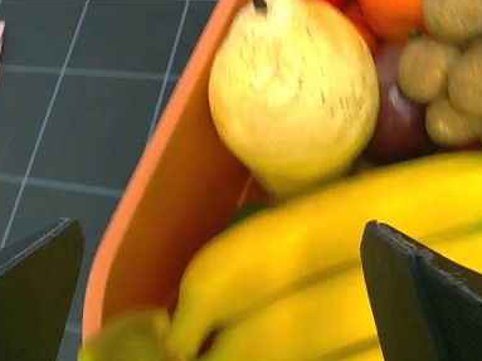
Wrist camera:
Q: What's the depth of the pale yellow pear-like fruit in this frame? Round it. Write numbers in words.
A: eighteen centimetres
Q: Set the gripper width for the pale yellow pear-like fruit: how wide is it? Round it. Write numbers in words.
A: seven centimetres
